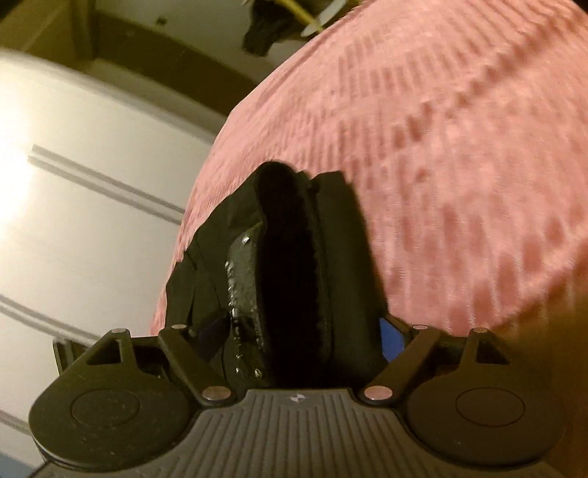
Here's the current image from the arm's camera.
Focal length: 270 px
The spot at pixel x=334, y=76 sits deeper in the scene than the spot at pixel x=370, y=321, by 14 cm.
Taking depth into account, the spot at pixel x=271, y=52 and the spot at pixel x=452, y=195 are 179 cm apart.
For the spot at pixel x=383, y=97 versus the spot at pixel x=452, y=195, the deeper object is the spot at pixel x=383, y=97.
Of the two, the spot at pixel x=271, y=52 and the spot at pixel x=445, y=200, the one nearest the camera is the spot at pixel x=445, y=200.
